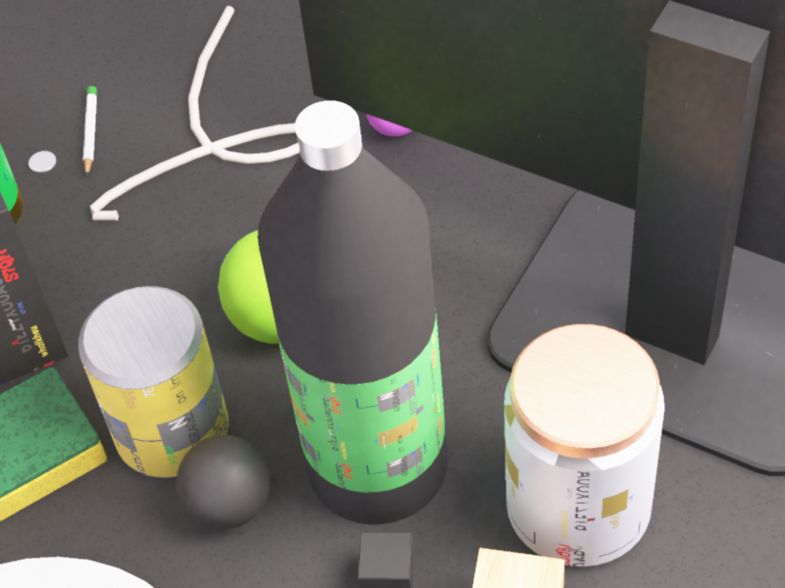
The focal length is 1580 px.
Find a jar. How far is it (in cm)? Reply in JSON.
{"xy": [582, 443], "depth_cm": 83.5}
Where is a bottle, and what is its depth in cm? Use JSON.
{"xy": [356, 322], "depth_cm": 80.1}
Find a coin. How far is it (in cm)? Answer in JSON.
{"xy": [42, 162], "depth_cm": 116.7}
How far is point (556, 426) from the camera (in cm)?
84.2
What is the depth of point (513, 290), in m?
1.056
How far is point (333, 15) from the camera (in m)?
0.976
